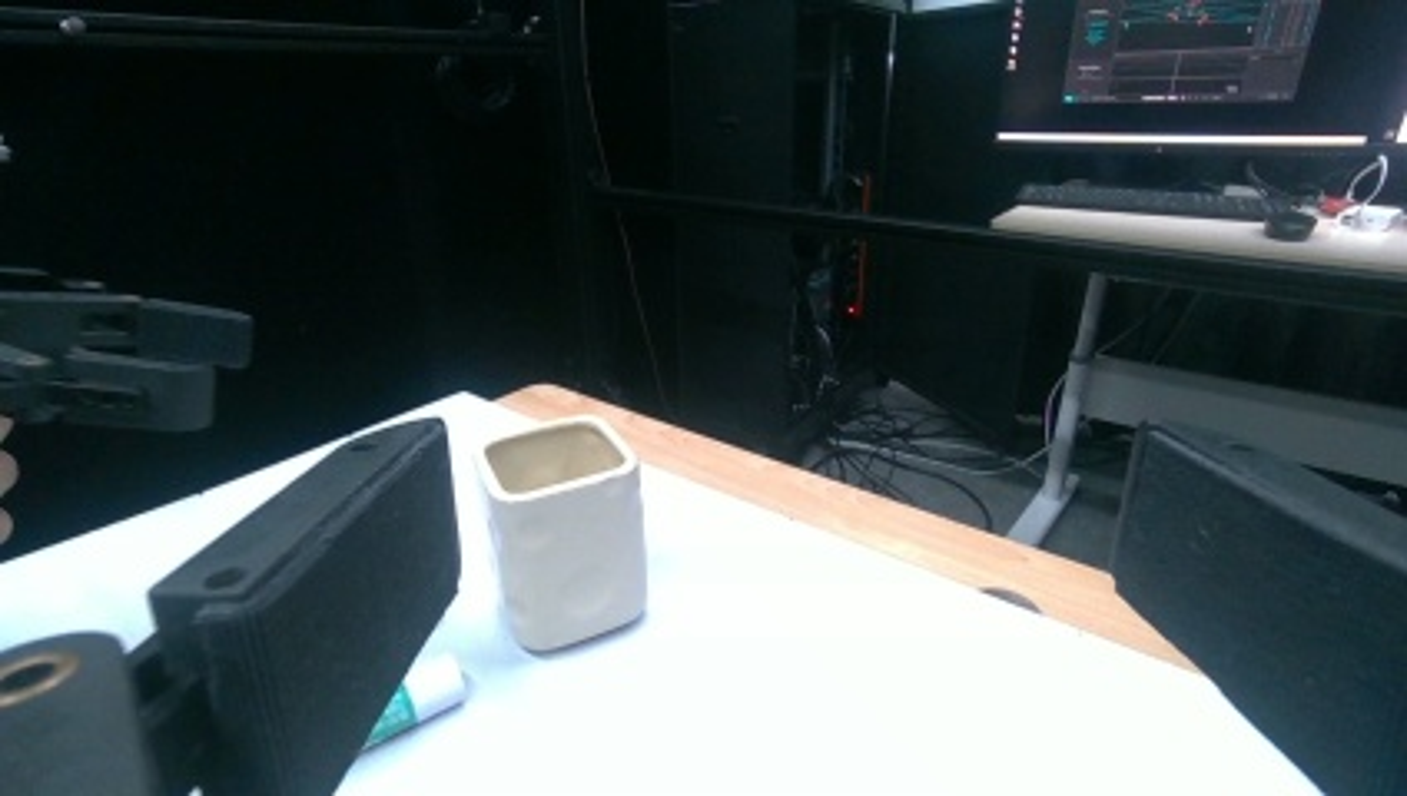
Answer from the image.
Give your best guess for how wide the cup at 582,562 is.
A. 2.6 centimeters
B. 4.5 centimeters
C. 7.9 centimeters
C

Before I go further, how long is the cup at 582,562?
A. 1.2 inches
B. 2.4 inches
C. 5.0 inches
C

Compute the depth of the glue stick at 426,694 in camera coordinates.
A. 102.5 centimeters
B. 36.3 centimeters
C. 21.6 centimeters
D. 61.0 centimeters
B

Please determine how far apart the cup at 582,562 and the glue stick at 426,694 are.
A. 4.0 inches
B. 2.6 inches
A

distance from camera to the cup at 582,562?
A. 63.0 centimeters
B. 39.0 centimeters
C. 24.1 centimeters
B

